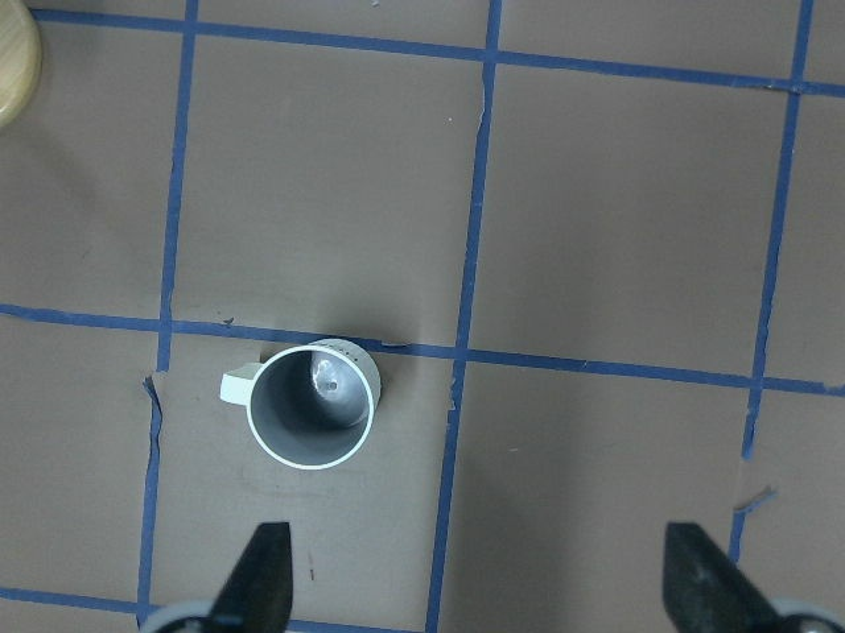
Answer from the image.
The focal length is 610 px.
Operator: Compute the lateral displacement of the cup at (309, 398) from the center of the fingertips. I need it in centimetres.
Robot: 11.0 centimetres to the left
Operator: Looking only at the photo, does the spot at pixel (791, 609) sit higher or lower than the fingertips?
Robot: lower
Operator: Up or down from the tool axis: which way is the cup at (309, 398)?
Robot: down
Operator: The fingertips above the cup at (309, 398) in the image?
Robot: no
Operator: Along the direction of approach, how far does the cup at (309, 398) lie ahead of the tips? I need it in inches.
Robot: 13.1 inches
